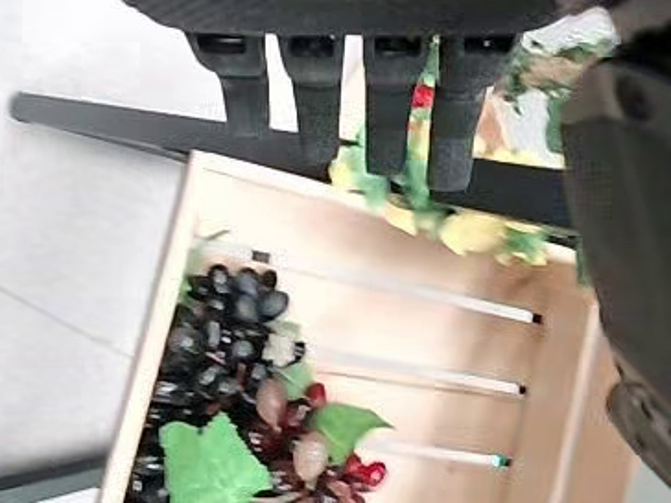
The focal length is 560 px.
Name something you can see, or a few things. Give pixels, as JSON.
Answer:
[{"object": "dark grapes", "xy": [235, 432]}]

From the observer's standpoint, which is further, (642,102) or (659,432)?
(659,432)

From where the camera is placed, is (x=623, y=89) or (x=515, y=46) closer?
(x=623, y=89)

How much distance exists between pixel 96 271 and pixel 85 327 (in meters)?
0.072

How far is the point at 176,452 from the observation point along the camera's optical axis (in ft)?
1.164

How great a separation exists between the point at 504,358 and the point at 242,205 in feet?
0.793

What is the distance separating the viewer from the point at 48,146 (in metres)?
0.635

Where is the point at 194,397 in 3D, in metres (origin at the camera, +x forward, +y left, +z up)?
(0.360, 0.087, -0.090)

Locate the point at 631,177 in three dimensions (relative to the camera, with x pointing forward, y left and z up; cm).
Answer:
(7.3, -3.9, 1.0)

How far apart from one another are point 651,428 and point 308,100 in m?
0.099

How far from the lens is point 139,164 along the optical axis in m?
0.722

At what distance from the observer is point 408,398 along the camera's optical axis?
1.465ft

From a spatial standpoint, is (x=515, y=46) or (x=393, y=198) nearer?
(x=515, y=46)

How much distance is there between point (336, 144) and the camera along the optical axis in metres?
0.154

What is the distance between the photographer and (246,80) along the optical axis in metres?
0.124

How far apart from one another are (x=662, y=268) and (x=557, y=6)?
0.039 meters

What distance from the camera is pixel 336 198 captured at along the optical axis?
31.2 cm

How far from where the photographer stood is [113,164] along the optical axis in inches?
27.35
